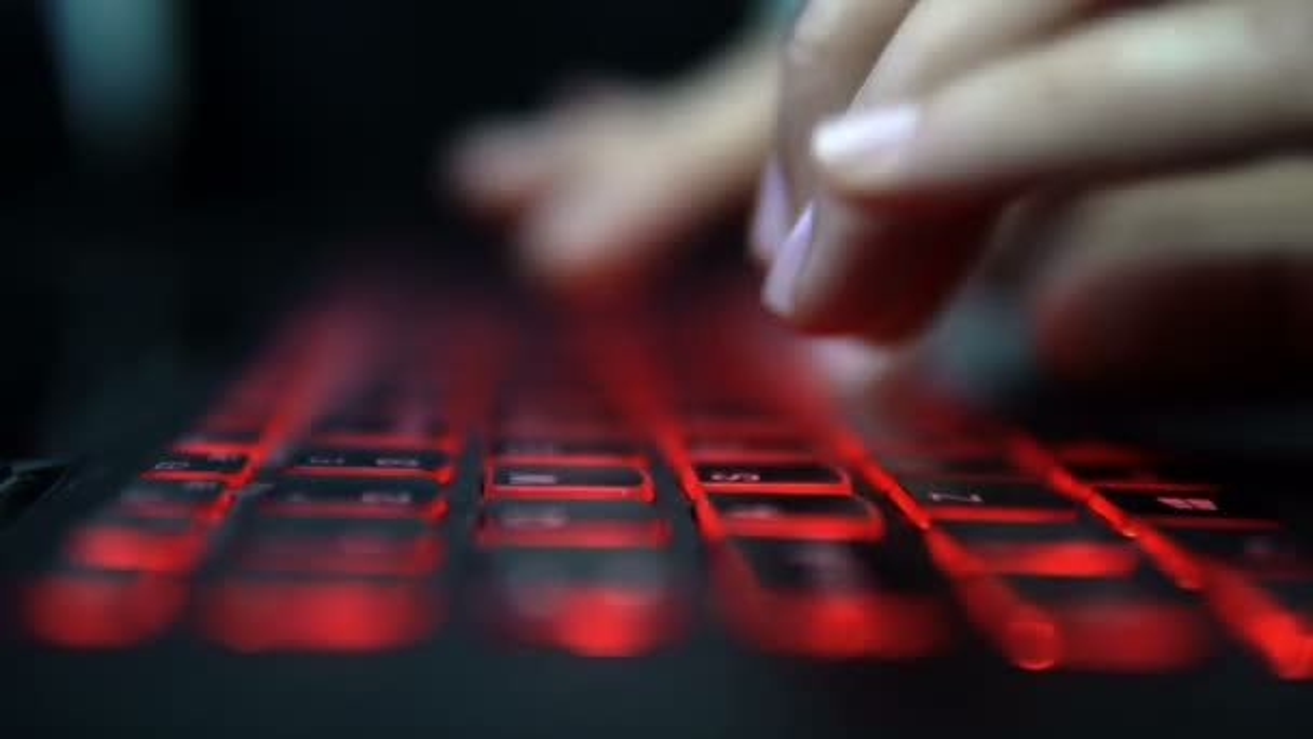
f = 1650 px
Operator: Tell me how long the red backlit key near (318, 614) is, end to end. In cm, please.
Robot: 1.5
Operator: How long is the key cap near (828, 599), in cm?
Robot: 1.6
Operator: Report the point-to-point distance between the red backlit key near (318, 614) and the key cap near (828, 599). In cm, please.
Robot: 3.4
